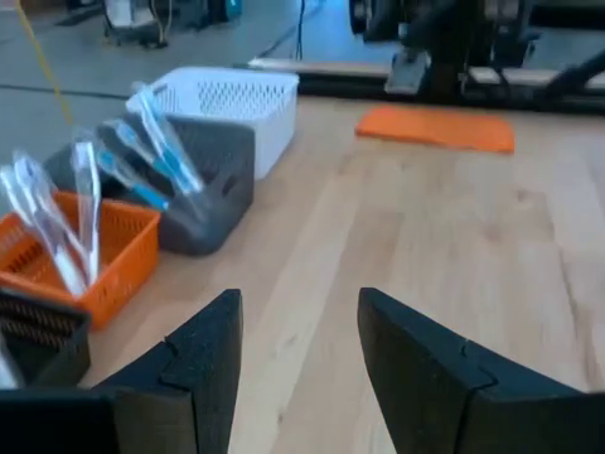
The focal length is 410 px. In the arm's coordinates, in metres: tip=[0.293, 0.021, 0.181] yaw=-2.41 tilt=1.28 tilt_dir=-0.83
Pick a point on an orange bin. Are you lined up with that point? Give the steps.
Orange bin: at (19, 265)
Spot straight below the gripper: below the image
Gap right in the image ≈ -0.257 m
Gap up in the image ≈ 0.225 m
Image right, in the arm's axes = (cos(yaw), sin(yaw)) = (cos(-2.41), sin(-2.41)) = (-0.744, -0.668)
Image up, in the arm's axes = (-sin(yaw), cos(yaw)) = (0.668, -0.744)
Move = gap right * image right + gap up * image up = -0.257 * (-0.744, -0.668) + 0.225 * (0.668, -0.744) = (0.342, 0.004) m
Goal = tip + move = (0.293, 0.021) + (0.342, 0.004) = (0.635, 0.025) m
Length of the move = sqrt(0.342^2 + 0.004^2) = 0.342 m
Lined up (within 0.02 m)? 0.342 >= 0.02, so no
